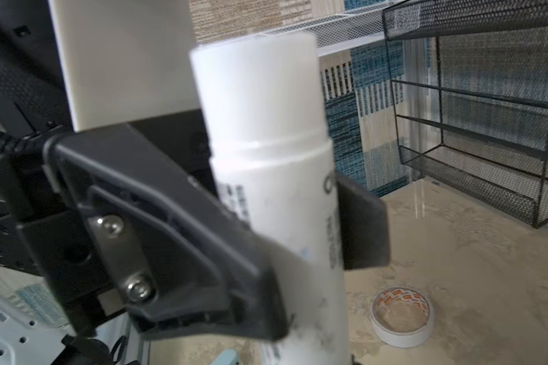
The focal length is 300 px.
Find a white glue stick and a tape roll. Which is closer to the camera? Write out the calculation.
White glue stick: at (258, 76), depth ≈ 4.7 cm
Tape roll: at (403, 339), depth ≈ 40.0 cm
Comparison: 4.7 < 40.0
Answer: white glue stick
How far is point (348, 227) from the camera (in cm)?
7.0
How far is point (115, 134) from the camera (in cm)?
8.4
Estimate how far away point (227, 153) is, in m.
0.053
